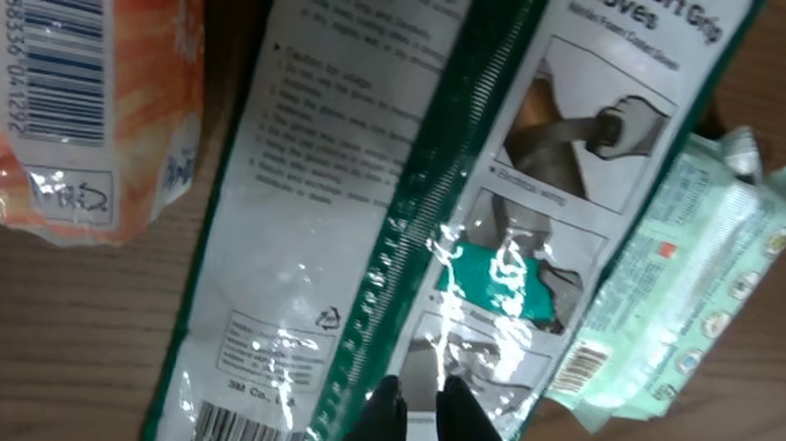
What is the two-direction offset between the gripper axis and the orange tissue pack located at x=96, y=110 (cm)?
=> Approximately 5.6 cm left and 5.9 cm up.
Camera-to-orange tissue pack located at x=96, y=110 range (cm)?
=> The orange tissue pack located at x=96, y=110 sits about 7.8 cm away.
